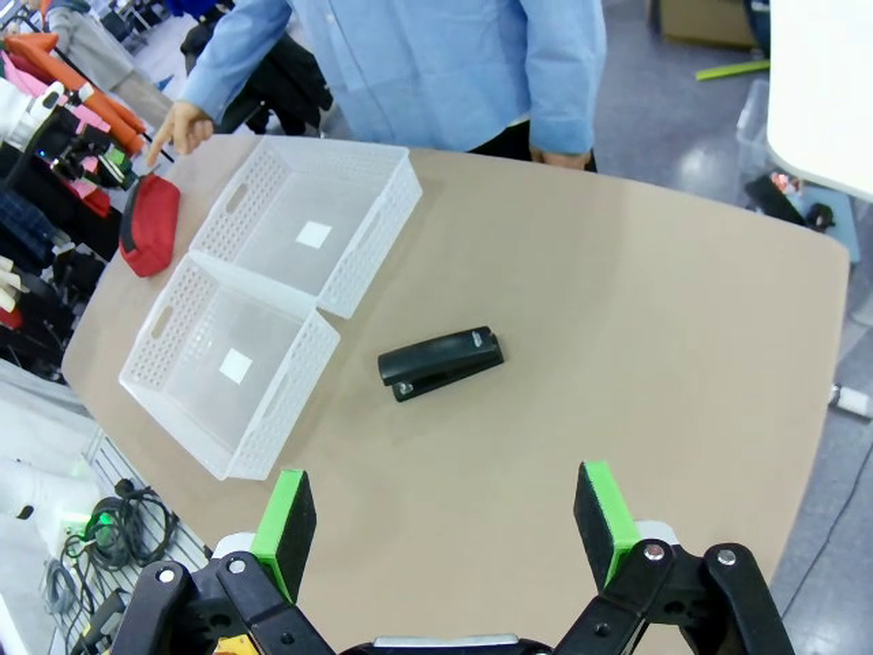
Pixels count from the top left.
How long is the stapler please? 11.6 centimetres
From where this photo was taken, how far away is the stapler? 46.4 centimetres
